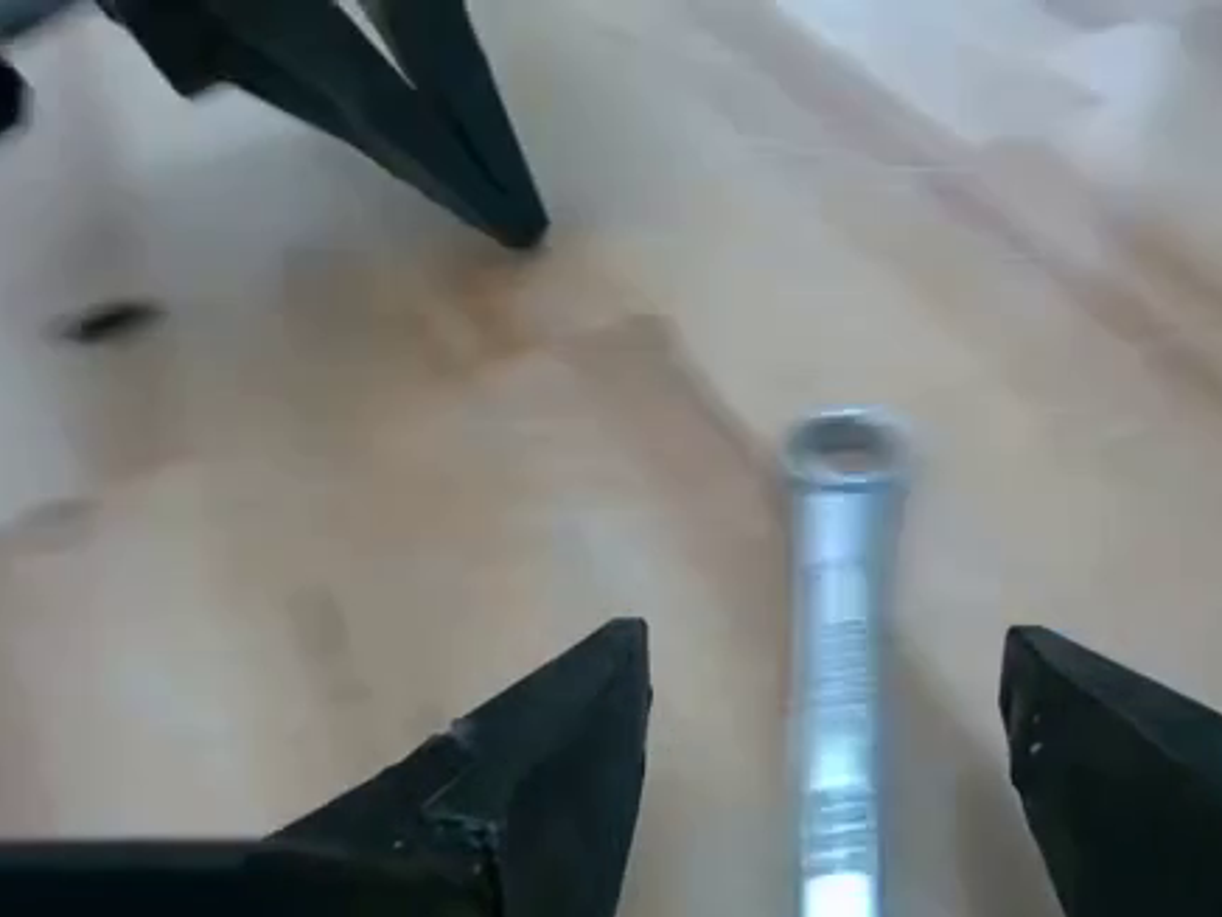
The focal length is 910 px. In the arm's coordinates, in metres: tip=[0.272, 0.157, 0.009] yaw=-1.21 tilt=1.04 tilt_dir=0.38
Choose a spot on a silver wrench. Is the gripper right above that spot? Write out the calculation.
Silver wrench: pixel (833, 699)
Spot straight below the gripper: (818, 734)
Gap right in the image ≈ 0.002 m
Gap up in the image ≈ 0.006 m
Image right, in the arm's axes = (cos(yaw), sin(yaw)) = (cos(-1.21), sin(-1.21)) = (0.353, -0.936)
Image up, in the arm's axes = (-sin(yaw), cos(yaw)) = (0.936, 0.353)
Move = gap right × image right + gap up × image up = 0.002 × (0.353, -0.936) + 0.006 × (0.936, 0.353) = (0.006, 0.000) m
New position = tip + move = (0.272, 0.157) + (0.006, 0.000) = (0.278, 0.157) m
Length of the move = √(0.006² + 0.000²) = 0.006 m
Lined up (within 0.02 m)? 0.006 < 0.02, so yes
